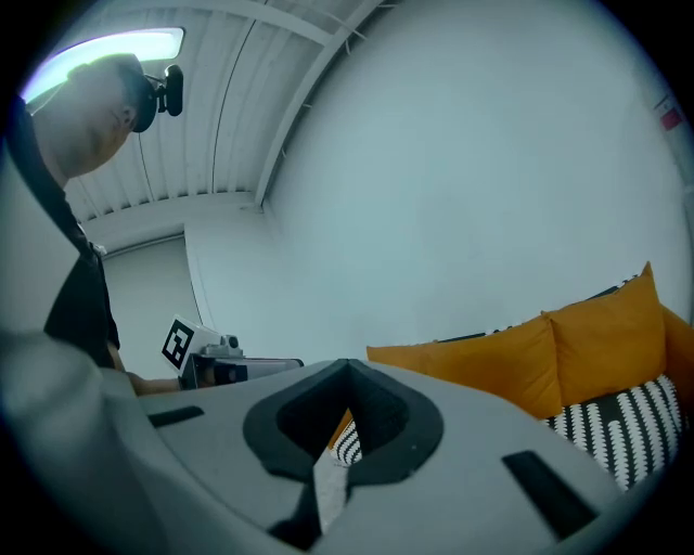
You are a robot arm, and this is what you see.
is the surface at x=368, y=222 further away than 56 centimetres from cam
Yes.

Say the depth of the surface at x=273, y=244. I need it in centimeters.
Maybe 188 centimetres.

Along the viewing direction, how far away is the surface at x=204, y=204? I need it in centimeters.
Looks like 149 centimetres.

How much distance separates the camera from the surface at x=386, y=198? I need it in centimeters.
That's 86 centimetres.

